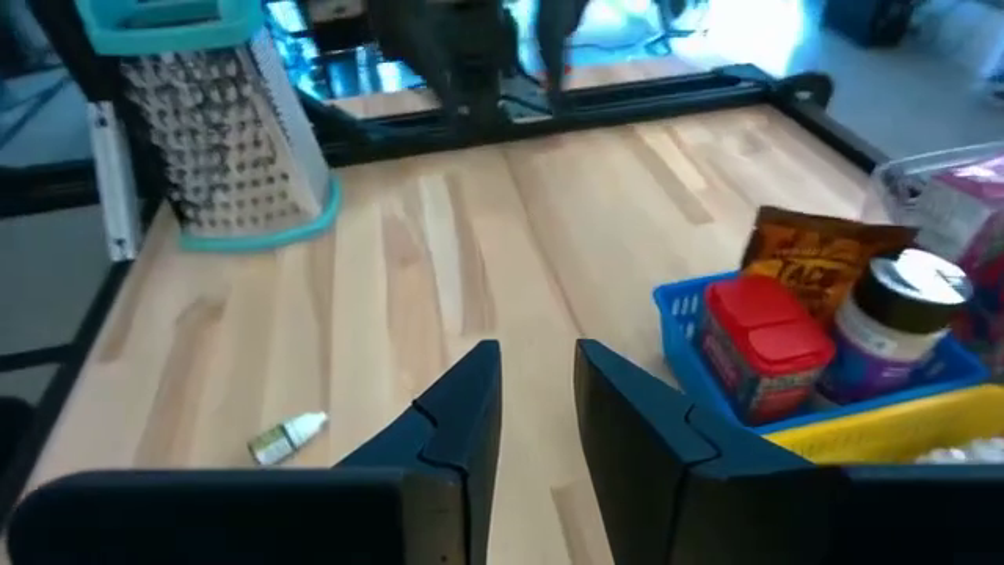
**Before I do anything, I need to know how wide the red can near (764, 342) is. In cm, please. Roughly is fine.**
6 centimeters.

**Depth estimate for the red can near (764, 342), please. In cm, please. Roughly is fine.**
27 centimeters.

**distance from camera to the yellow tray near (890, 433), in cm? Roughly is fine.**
27 centimeters.

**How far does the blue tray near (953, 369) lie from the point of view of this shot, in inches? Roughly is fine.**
11 inches.

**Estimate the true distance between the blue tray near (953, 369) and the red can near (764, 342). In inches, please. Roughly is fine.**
5 inches.

